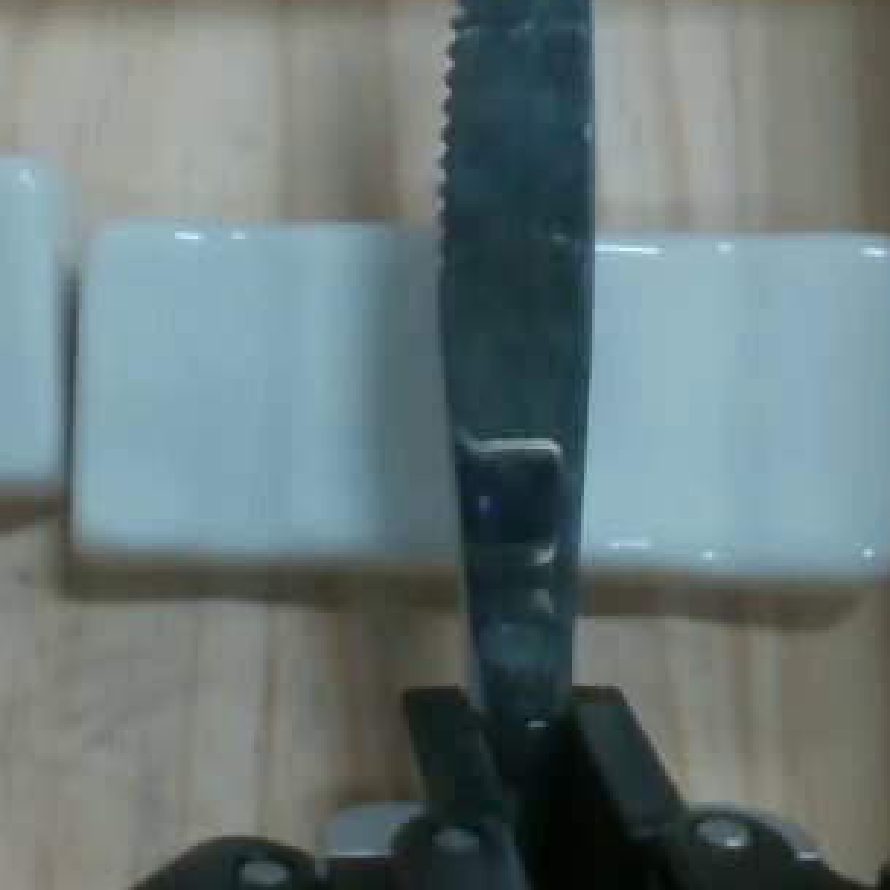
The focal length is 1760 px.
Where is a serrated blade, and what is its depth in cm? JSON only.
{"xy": [523, 150], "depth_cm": 17.6}
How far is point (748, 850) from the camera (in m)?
0.137
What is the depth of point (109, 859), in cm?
24.0
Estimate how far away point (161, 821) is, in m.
0.240
